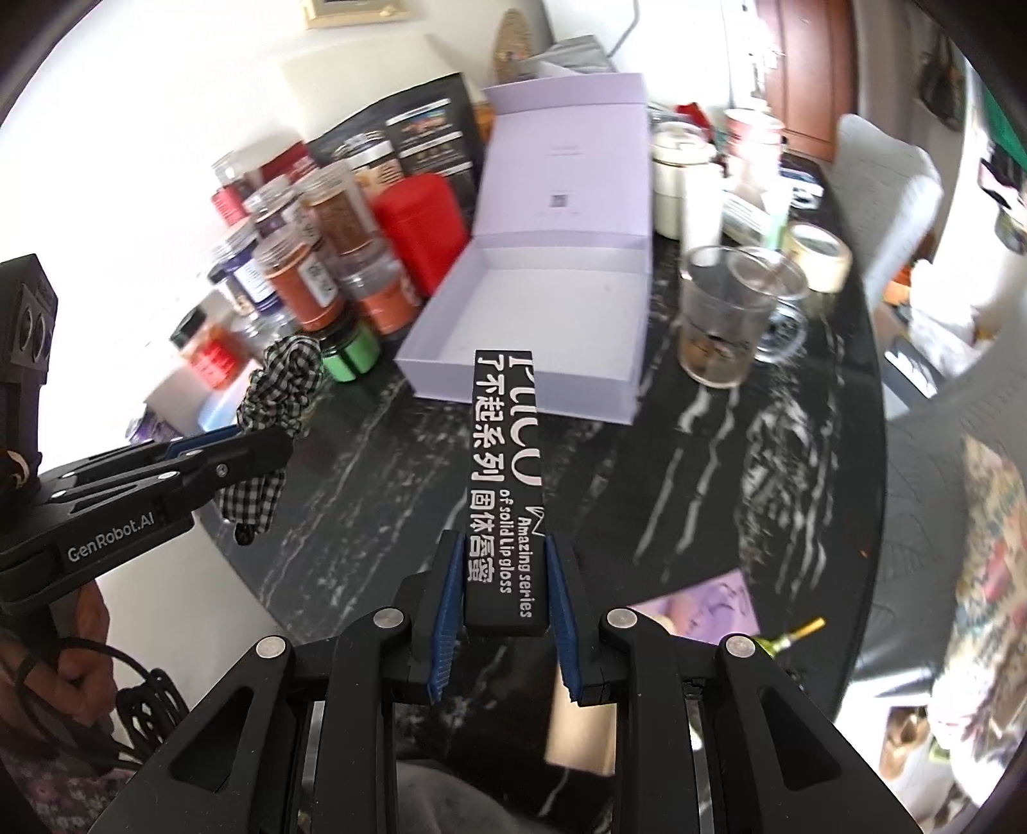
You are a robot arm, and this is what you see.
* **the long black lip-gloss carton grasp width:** 24mm.
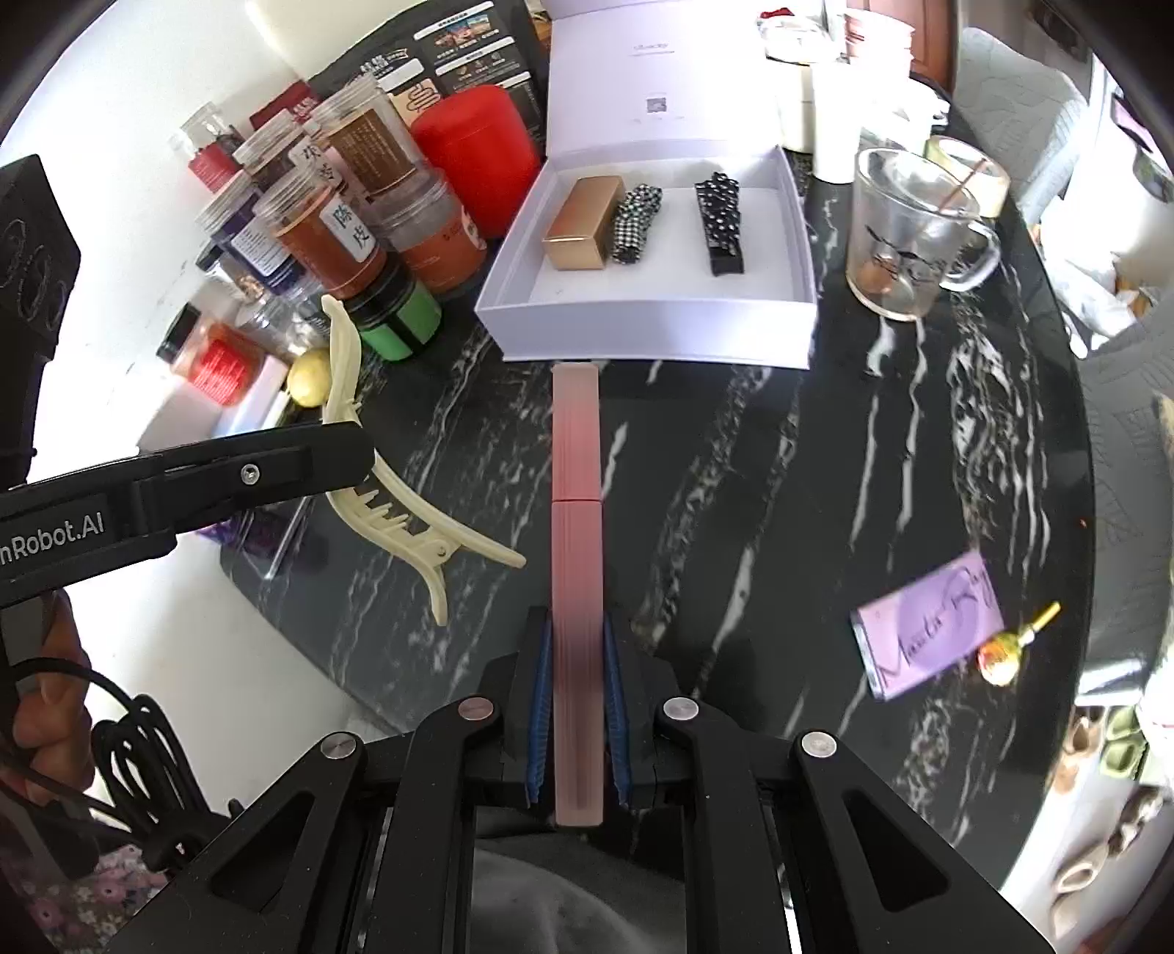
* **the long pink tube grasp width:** 13mm.
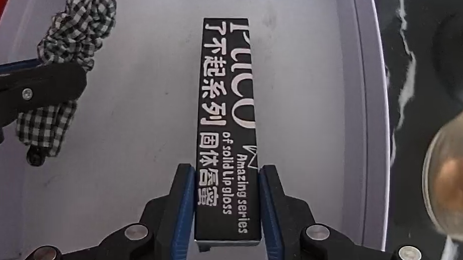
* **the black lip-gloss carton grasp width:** 24mm.
